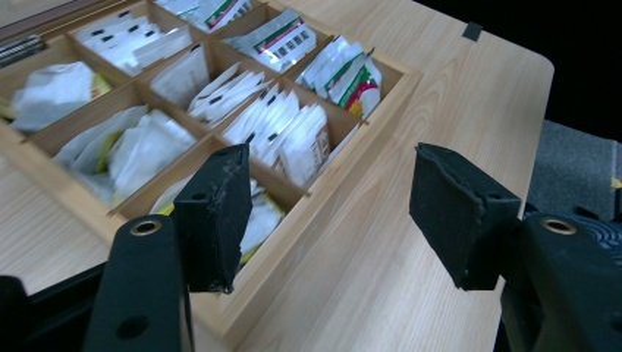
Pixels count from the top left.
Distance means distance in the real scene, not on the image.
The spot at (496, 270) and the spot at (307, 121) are 158 millimetres apart.
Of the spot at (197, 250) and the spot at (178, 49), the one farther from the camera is the spot at (178, 49).
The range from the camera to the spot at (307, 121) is 213 millimetres.
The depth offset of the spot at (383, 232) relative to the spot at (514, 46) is -187 millimetres.
